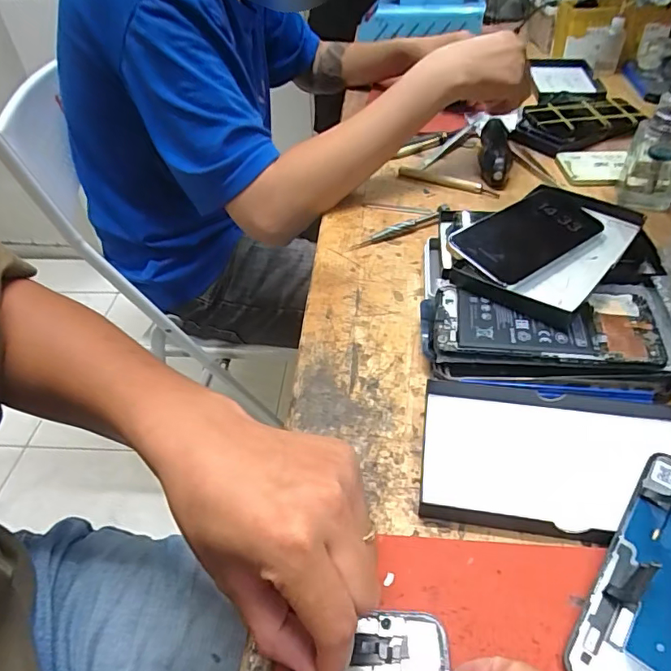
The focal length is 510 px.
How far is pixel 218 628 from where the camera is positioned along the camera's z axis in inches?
14.52

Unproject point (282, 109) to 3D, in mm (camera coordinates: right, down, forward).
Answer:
(-97, -412, 924)

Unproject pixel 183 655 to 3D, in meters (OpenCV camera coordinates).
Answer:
(-0.107, 0.226, 0.358)

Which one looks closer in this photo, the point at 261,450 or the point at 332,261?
the point at 261,450

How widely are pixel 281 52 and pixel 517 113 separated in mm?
413

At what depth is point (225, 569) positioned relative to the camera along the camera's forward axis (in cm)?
23.5

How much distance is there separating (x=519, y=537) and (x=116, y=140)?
62.3cm

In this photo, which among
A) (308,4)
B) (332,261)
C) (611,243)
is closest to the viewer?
(611,243)

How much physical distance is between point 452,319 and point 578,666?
0.236m

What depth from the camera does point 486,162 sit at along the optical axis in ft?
1.910

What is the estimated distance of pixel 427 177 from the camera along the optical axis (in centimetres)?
62.2

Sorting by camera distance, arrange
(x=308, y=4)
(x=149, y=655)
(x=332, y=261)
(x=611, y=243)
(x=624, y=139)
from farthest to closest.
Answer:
(x=308, y=4) → (x=624, y=139) → (x=332, y=261) → (x=611, y=243) → (x=149, y=655)

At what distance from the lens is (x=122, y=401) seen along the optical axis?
27.8 centimetres

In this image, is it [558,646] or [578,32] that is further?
[578,32]

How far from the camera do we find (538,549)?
0.958 ft

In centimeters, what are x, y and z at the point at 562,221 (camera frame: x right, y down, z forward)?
(20.4, -10.3, 45.6)

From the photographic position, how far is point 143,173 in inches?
25.80

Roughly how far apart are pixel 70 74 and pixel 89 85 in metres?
0.032

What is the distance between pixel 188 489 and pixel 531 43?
987 millimetres

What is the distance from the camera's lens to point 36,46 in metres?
1.129

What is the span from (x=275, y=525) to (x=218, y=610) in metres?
0.215

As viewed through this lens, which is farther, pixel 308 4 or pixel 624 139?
pixel 308 4

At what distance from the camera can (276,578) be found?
0.698ft
